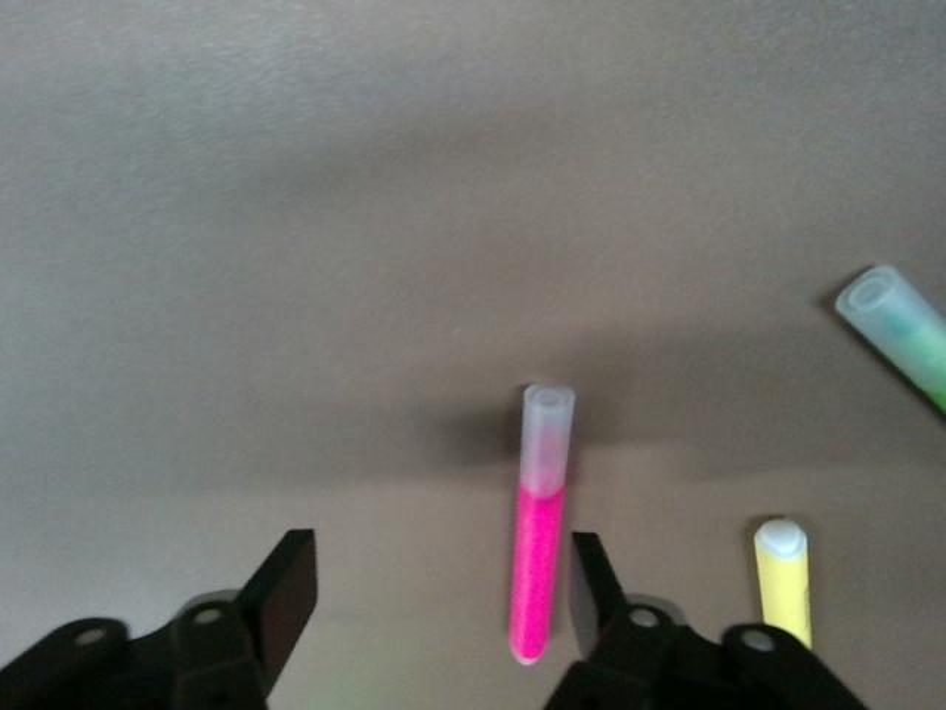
**Question:** How wide do my fingers need to spread to hold the pink marker at (538, 534)?
**Answer:** 0.6 inches.

